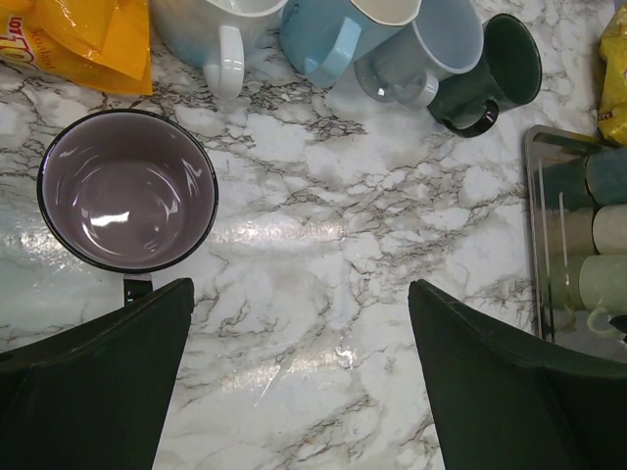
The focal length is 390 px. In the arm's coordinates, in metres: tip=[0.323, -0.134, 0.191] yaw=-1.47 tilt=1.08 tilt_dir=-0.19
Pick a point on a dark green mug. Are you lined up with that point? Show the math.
Dark green mug: at (484, 87)
Going straight down, the gripper lands at: (202, 289)
Offset right in the image ≈ 0.240 m
Offset up in the image ≈ 0.192 m
Image right, in the arm's axes = (cos(yaw), sin(yaw)) = (cos(-1.47), sin(-1.47)) = (0.101, -0.995)
Image up, in the arm's axes = (-sin(yaw), cos(yaw)) = (0.995, 0.101)
Move = offset right × image right + offset up × image up = 0.240 × (0.101, -0.995) + 0.192 × (0.995, 0.101) = (0.215, -0.219) m
Target = tip + move = (0.323, -0.134) + (0.215, -0.219) = (0.538, -0.353) m
Length of the move = √(0.215² + (-0.219)²) = 0.307 m
Lined up (within 0.02 m)? 0.307 ≥ 0.02, so no
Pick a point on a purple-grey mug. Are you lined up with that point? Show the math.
Purple-grey mug: at (127, 183)
Going straight down, the gripper lands at: (202, 289)
Offset right in the image ≈ -0.058 m
Offset up in the image ≈ 0.076 m
Image right, in the arm's axes = (cos(yaw), sin(yaw)) = (cos(-1.47), sin(-1.47)) = (0.101, -0.995)
Image up, in the arm's axes = (-sin(yaw), cos(yaw)) = (0.995, 0.101)
Move = offset right × image right + offset up × image up = -0.058 × (0.101, -0.995) + 0.076 × (0.995, 0.101) = (0.070, 0.065) m
Target = tip + move = (0.323, -0.134) + (0.070, 0.065) = (0.393, -0.069) m
Length of the move = √(0.070² + 0.065²) = 0.096 m
Lined up (within 0.02 m)? 0.096 ≥ 0.02, so no
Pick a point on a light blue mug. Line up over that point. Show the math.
Light blue mug: at (327, 34)
Going straight down, the gripper lands at: (202, 289)
Offset right in the image ≈ 0.065 m
Offset up in the image ≈ 0.187 m
Image right, in the arm's axes = (cos(yaw), sin(yaw)) = (cos(-1.47), sin(-1.47)) = (0.101, -0.995)
Image up, in the arm's axes = (-sin(yaw), cos(yaw)) = (0.995, 0.101)
Move = offset right × image right + offset up × image up = 0.065 × (0.101, -0.995) + 0.187 × (0.995, 0.101) = (0.193, -0.046) m
Target = tip + move = (0.323, -0.134) + (0.193, -0.046) = (0.516, -0.180) m
Length of the move = √(0.193² + (-0.046)²) = 0.198 m
Lined up before the move (within 0.02 m)? 0.198 ≥ 0.02, so no
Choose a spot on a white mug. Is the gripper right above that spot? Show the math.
White mug: at (208, 33)
Going straight down, the gripper lands at: (202, 289)
Offset right in the image ≈ -0.018 m
Offset up in the image ≈ 0.172 m
Image right, in the arm's axes = (cos(yaw), sin(yaw)) = (cos(-1.47), sin(-1.47)) = (0.101, -0.995)
Image up, in the arm's axes = (-sin(yaw), cos(yaw)) = (0.995, 0.101)
Move = offset right × image right + offset up × image up = -0.018 × (0.101, -0.995) + 0.172 × (0.995, 0.101) = (0.169, 0.035) m
Target = tip + move = (0.323, -0.134) + (0.169, 0.035) = (0.492, -0.099) m
Length of the move = √(0.169² + 0.035²) = 0.173 m
Lined up (within 0.02 m)? 0.173 ≥ 0.02, so no
